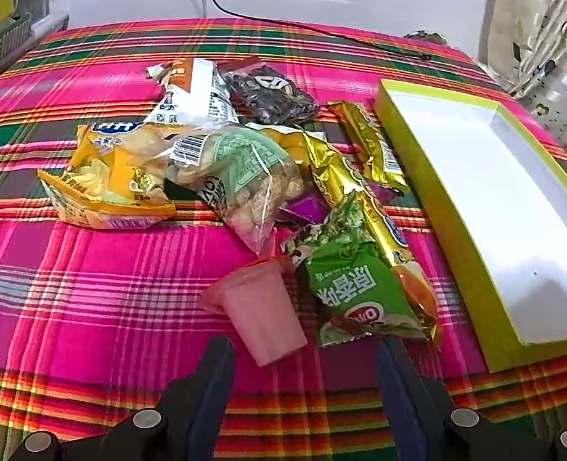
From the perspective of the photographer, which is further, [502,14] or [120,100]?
[502,14]

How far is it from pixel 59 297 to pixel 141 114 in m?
0.196

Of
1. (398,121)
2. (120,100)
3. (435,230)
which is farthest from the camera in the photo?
(120,100)

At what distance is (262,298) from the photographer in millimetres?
164

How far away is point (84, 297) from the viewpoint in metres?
0.187

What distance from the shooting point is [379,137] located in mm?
282

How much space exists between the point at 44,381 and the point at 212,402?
0.123 m

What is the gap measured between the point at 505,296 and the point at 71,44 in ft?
2.063

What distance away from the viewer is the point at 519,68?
0.691m

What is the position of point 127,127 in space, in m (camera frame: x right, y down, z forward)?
(-0.096, -0.064, 0.214)

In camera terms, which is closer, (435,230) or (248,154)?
(248,154)

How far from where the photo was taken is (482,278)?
0.608 ft

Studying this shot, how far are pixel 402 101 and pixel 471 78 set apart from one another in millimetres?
256

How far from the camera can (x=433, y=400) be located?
80 mm

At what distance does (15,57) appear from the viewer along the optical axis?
506 mm

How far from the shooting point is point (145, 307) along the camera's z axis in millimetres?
188

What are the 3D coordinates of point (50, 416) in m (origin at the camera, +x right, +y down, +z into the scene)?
(-0.112, 0.086, 0.139)

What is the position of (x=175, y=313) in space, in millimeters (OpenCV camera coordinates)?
(-56, 42, 187)

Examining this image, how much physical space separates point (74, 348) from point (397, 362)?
0.156 meters

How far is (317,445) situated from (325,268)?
8.1 centimetres

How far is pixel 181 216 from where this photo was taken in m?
0.235

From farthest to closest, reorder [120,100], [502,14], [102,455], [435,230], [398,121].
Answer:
1. [502,14]
2. [120,100]
3. [398,121]
4. [435,230]
5. [102,455]
